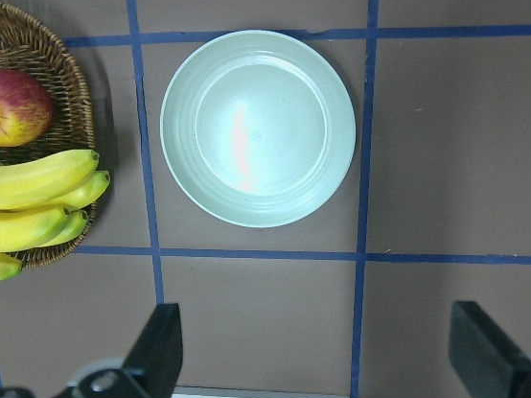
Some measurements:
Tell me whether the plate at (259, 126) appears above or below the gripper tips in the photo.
above
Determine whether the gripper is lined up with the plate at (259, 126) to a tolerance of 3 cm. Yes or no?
no
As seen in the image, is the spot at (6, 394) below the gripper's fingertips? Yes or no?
yes
